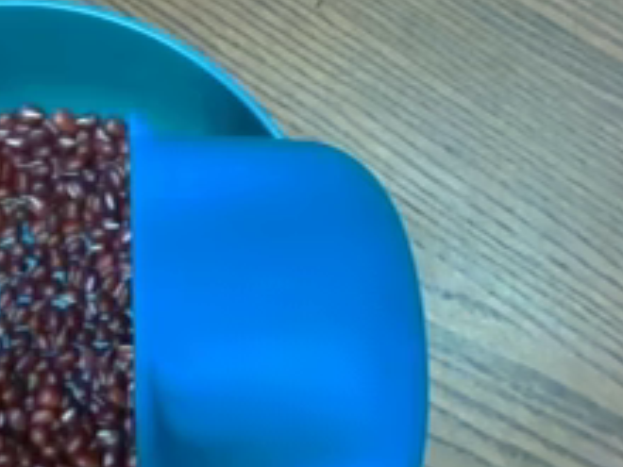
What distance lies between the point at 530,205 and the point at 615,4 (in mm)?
77

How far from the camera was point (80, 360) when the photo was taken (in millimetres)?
261

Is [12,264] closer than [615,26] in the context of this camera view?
Yes

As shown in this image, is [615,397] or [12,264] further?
[615,397]

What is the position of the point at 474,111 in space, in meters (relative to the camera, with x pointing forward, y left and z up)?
(0.327, -0.055, 0.042)

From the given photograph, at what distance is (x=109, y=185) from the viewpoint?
0.264 metres

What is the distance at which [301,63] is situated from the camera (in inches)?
12.85

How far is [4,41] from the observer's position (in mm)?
233

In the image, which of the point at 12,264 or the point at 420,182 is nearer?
the point at 12,264

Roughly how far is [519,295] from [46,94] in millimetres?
170

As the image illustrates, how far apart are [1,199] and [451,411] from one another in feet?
0.534

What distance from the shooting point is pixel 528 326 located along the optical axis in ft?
1.049

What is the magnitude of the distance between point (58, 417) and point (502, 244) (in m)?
0.159

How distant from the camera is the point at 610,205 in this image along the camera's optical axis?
0.325 m

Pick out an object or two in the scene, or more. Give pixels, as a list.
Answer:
- scoop (273, 360)

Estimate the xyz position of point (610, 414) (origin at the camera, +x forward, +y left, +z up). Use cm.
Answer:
(31.8, -9.7, -6.0)

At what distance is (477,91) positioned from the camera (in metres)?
0.328

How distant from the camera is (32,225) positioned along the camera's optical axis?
0.866ft
